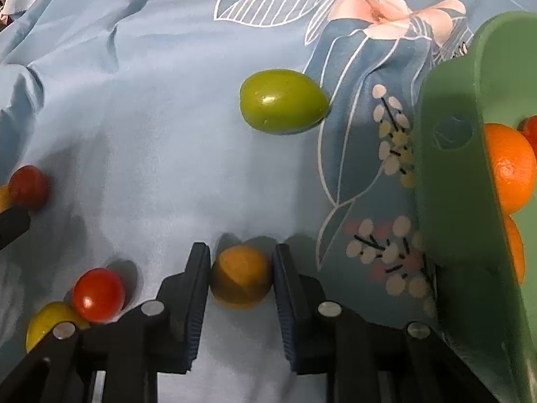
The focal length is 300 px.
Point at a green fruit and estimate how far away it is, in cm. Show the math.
Pixel: (279, 100)
Opposite edges: (240, 101), (328, 101)
Apparent size = 328 - 240 = 88 px
Actual size ≈ 4.5 cm
Distance = focal length * actual size / apparent size = 300 * 4.5 / 88 = 15.3 cm
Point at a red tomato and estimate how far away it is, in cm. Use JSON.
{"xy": [98, 290], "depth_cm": 11.8}
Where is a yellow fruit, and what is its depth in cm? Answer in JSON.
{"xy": [241, 281], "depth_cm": 11.2}
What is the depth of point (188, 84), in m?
0.19
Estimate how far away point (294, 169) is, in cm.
15.0
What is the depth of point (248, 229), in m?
0.14
